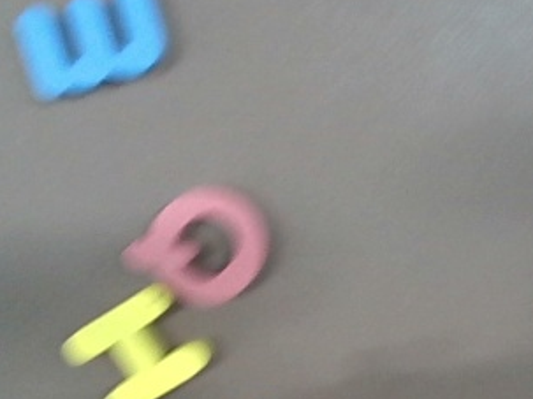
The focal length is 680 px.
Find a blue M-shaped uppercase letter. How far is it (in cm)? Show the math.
Position in the image: (101, 51)
Edges: (22, 59), (163, 20)
Size in pixels = sqrt((163 - 22)**2 + (59 - 20)**2) = 146 px
Physical size ~ 3.9 cm
Depth = focal length * physical size / size in pixels = 680 * 3.9 / 146 = 18.2 cm
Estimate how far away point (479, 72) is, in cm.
20.0
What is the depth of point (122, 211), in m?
0.199
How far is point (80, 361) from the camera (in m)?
0.204
